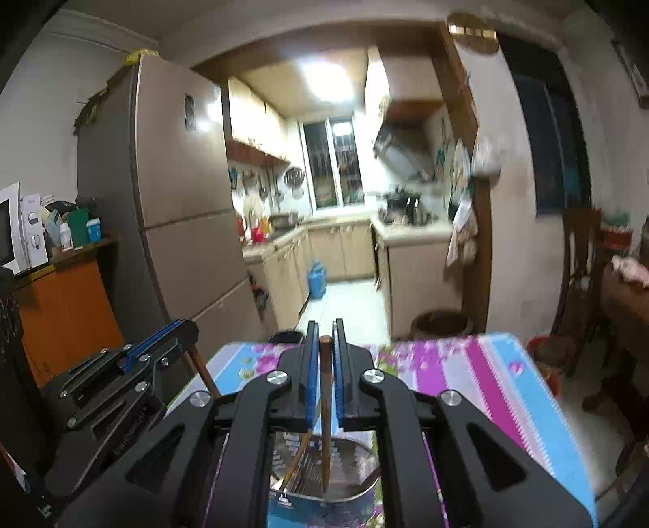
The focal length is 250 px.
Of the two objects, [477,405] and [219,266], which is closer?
[477,405]

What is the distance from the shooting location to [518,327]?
1260 mm

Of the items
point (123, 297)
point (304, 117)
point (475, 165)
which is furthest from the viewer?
point (304, 117)

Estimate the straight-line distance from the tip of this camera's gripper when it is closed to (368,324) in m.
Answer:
2.047

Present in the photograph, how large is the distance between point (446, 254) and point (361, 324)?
0.980 m

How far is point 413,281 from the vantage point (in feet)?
5.080

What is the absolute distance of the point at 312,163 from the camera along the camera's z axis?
326.5 cm

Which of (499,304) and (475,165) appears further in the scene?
(499,304)

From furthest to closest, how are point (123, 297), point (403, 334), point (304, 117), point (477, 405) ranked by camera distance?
1. point (304, 117)
2. point (403, 334)
3. point (123, 297)
4. point (477, 405)

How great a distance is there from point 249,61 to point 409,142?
1.428 m

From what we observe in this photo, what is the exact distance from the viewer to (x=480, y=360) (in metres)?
0.429

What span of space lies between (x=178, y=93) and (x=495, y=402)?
1347mm

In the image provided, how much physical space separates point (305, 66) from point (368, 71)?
1.904ft

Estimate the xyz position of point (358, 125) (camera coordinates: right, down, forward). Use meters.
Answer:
(0.449, -1.976, 3.009)

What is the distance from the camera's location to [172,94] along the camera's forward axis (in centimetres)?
65.5

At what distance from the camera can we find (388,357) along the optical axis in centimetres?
51.6

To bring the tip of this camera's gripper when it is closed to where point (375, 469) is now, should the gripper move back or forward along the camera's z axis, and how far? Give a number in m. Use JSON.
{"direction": "forward", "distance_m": 0.036}

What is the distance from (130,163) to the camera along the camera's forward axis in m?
0.582

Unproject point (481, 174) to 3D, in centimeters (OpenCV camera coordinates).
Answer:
(78.3, -47.4, 101.5)

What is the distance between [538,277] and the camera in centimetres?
115.0

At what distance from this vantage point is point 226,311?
1.023 meters

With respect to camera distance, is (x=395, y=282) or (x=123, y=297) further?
(x=395, y=282)

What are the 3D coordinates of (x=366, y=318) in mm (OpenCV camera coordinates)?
(360, 445, 2205)

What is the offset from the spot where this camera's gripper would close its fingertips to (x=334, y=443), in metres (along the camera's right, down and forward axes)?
(0.007, 0.134, 0.070)

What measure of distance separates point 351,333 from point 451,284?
89.8cm

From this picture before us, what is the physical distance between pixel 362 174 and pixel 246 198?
5.276 feet

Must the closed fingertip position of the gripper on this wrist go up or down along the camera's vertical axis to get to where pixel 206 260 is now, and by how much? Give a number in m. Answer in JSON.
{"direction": "up", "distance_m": 0.072}
